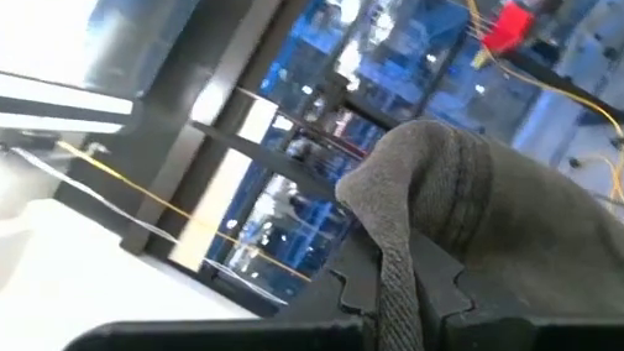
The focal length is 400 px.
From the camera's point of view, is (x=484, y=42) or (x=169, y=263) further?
(x=169, y=263)

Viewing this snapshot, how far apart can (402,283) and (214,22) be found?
340.4 centimetres

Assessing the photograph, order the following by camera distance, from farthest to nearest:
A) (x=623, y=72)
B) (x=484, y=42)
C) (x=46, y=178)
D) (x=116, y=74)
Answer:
1. (x=46, y=178)
2. (x=116, y=74)
3. (x=623, y=72)
4. (x=484, y=42)

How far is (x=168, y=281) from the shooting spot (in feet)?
11.626

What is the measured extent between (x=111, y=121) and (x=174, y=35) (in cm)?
120.3

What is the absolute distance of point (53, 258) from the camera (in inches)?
127.34

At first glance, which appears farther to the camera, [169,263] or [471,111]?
[169,263]

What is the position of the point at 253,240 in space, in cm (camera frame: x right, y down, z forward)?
(-49.8, 56.7, 358.1)

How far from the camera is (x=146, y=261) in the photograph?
3.597 metres

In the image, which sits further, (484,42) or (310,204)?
(310,204)

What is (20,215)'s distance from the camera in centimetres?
323.9

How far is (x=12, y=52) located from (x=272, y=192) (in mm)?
2040

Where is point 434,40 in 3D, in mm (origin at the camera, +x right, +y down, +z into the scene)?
(968, -1069, 3049)

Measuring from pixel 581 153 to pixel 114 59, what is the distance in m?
3.025

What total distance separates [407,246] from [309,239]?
11.430 ft

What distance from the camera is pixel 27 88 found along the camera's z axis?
5.085 ft

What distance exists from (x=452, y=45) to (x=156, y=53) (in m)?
2.261

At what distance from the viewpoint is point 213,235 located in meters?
3.499

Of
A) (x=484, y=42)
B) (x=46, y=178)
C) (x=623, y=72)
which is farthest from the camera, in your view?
(x=46, y=178)

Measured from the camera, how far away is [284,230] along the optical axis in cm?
353.7

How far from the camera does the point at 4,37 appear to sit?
5.711ft

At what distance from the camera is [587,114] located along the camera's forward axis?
236.2 cm

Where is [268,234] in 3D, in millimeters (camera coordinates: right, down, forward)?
(-367, 511, 3559)
